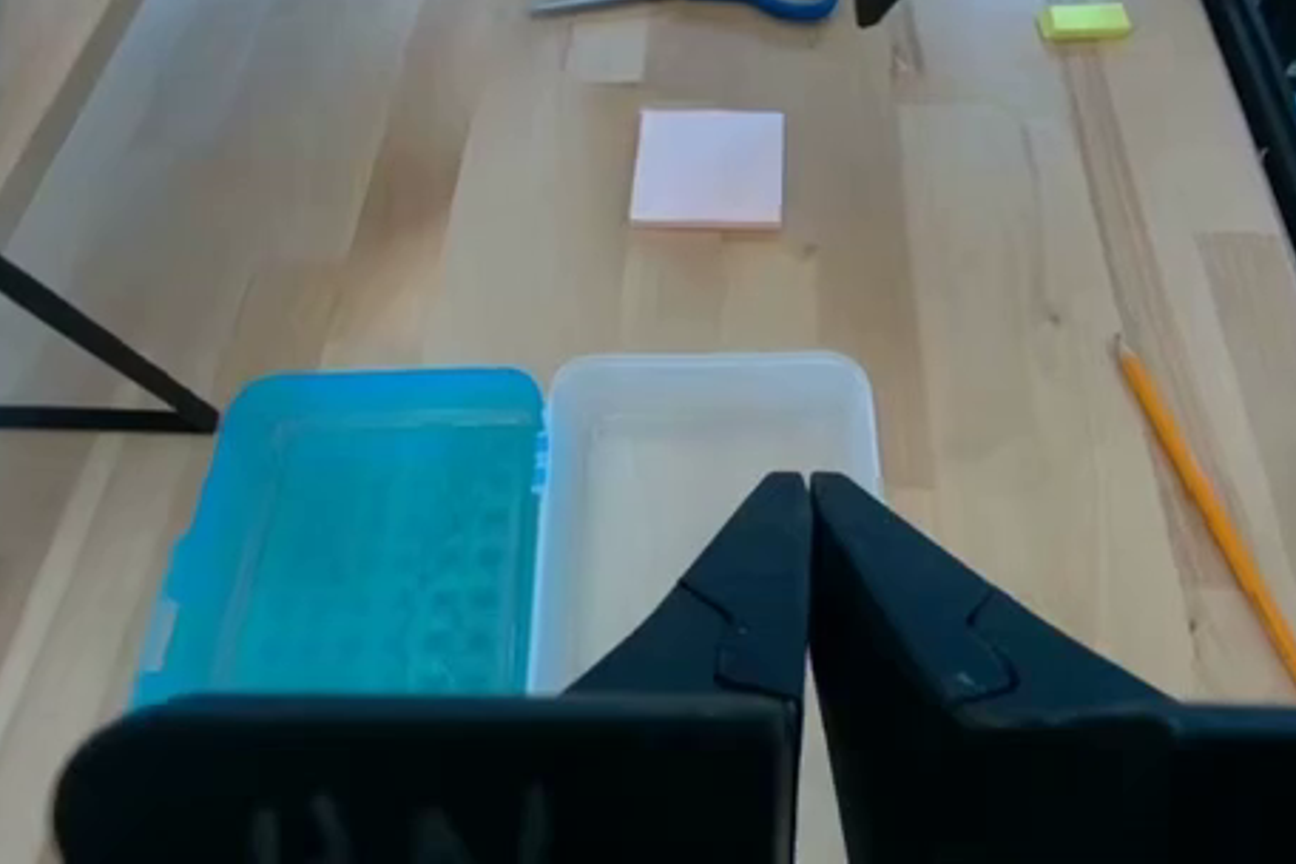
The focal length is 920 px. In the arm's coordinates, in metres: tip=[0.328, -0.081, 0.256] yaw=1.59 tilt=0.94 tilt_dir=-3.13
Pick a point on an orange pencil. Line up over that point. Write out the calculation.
Orange pencil: pixel (1152, 405)
Where the gripper would land: (752, 825)
Error right in the image ≈ 0.180 m
Error up in the image ≈ 0.165 m
Image right, in the arm's axes = (cos(yaw), sin(yaw)) = (cos(1.59), sin(1.59)) = (-0.019, 1.000)
Image up, in the arm's axes = (-sin(yaw), cos(yaw)) = (-1.000, -0.019)
Move = error right · image right + error up · image up = 0.180 · (-0.019, 1.000) + 0.165 · (-1.000, -0.019) = (-0.168, 0.177) m
Goal = tip + move = (0.328, -0.081) + (-0.168, 0.177) = (0.160, 0.096) m
Distance to move = √((-0.168)² + 0.177²) = 0.244 m
Already lined up (within 0.02 m)? 0.244 ≥ 0.02, so no
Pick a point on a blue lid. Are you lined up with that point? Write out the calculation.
Blue lid: pixel (351, 578)
Where the gripper would land: (752, 825)
Error right in the image ≈ -0.160 m
Error up in the image ≈ 0.088 m
Image right, in the arm's axes = (cos(yaw), sin(yaw)) = (cos(1.59), sin(1.59)) = (-0.019, 1.000)
Image up, in the arm's axes = (-sin(yaw), cos(yaw)) = (-1.000, -0.019)
Move = error right · image right + error up · image up = -0.160 · (-0.019, 1.000) + 0.088 · (-1.000, -0.019) = (-0.085, -0.162) m
Goal = tip + move = (0.328, -0.081) + (-0.085, -0.162) = (0.243, -0.243) m
Distance to move = √((-0.085)² + (-0.162)²) = 0.183 m
Lined up (within 0.02 m)? 0.183 ≥ 0.02, so no
